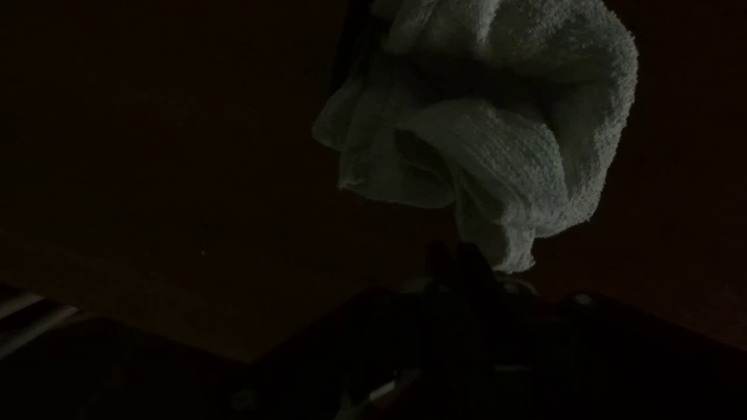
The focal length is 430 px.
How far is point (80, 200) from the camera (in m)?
0.42
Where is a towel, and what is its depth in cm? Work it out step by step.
Pixel: (527, 69)
Edges: (368, 48), (609, 165)
Span in pixels = √((609 − 368)² + (165 − 48)²) = 268 px
Physical span ≈ 13.8 cm
Depth = focal length × physical span / span in pixels = 430 × 13.8 / 268 = 22.1 cm
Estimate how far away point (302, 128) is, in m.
0.37
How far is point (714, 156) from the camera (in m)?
0.34
